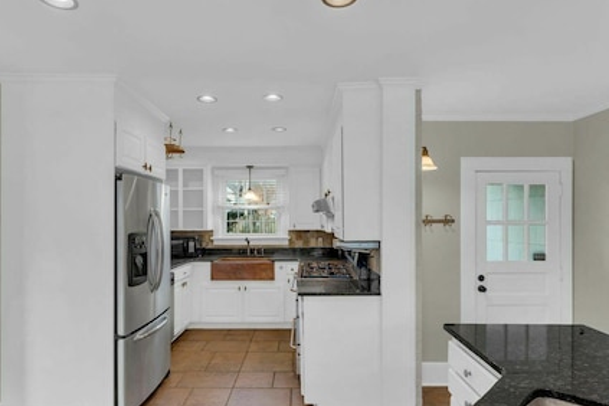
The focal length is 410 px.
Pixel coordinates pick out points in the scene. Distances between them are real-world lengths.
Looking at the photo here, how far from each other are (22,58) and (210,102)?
49.1 inches

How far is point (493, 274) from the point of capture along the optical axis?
11.6 ft

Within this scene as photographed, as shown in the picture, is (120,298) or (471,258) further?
(471,258)

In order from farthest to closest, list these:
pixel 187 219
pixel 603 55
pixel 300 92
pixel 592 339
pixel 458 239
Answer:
pixel 187 219 > pixel 458 239 > pixel 300 92 > pixel 603 55 > pixel 592 339

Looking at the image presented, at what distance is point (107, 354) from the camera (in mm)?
2499

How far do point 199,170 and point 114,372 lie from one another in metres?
3.27

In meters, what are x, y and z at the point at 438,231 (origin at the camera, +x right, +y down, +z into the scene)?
(1.14, 0.25, 3.55)

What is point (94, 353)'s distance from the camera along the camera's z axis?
2.49 meters

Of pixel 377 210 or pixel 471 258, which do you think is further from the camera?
pixel 471 258

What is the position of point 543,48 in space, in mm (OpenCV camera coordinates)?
(1267, -814, 2313)

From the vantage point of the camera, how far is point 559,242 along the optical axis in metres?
3.58

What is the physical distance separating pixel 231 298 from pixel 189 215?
1.30 metres

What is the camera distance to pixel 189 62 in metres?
2.40

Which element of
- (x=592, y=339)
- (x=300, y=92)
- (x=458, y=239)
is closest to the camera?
(x=592, y=339)

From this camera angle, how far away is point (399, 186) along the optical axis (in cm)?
272

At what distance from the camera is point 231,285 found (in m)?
4.89

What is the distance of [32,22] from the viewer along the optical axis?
6.29 feet

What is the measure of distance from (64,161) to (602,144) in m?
3.93

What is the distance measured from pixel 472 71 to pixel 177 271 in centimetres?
341

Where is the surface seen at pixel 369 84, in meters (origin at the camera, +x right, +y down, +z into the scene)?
(0.42, -0.77, 2.78)

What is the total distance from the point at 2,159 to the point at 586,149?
4.33 meters

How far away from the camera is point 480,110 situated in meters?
3.45

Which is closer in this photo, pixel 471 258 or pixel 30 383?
pixel 30 383
